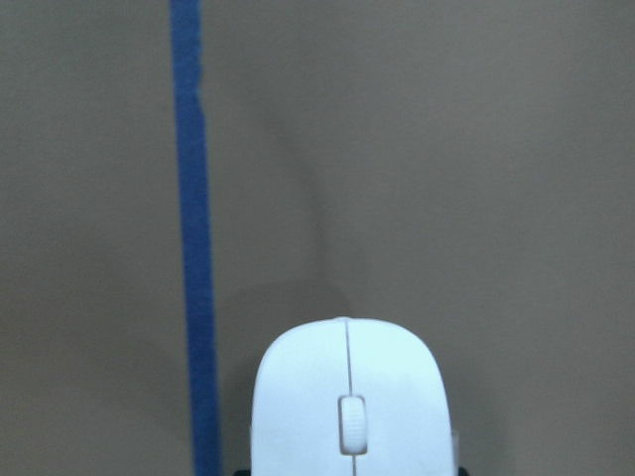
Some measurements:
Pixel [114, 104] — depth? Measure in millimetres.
Approx. 158 millimetres.
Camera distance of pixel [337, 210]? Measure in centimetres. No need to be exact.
Approx. 17 centimetres.
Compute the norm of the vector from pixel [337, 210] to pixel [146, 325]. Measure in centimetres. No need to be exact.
Approx. 8 centimetres.
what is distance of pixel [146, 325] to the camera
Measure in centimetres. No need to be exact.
Approx. 16 centimetres.
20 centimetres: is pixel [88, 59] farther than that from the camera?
No.
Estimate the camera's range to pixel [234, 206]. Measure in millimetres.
Approx. 163 millimetres.
